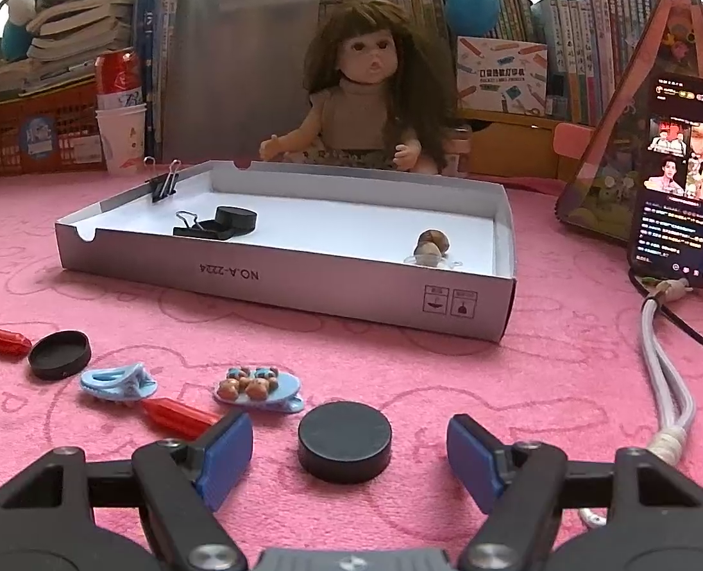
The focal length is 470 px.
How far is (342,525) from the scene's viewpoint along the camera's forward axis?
0.449ft

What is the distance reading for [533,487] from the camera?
0.07 m

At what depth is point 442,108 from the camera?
520mm

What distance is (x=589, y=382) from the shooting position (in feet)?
0.67

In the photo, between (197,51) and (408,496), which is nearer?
(408,496)

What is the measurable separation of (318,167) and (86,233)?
0.796 feet

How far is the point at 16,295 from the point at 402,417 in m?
0.27

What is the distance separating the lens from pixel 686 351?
0.752ft

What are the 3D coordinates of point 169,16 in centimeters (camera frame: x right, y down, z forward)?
(-26.8, -40.1, 59.2)

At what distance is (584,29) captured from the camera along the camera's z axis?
502 mm

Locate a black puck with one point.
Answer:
[344, 439]

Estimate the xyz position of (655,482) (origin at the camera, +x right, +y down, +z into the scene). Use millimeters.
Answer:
(58, 37, 72)

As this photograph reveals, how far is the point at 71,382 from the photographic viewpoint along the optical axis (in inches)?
7.59

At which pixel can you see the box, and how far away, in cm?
(290, 288), 25.6 cm

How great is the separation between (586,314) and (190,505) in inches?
10.34

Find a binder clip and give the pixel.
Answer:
(197, 227)

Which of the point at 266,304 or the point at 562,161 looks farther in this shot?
the point at 562,161

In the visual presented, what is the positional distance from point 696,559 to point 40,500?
11.0 cm

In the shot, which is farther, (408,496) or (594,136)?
(594,136)

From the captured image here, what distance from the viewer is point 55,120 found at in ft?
2.16
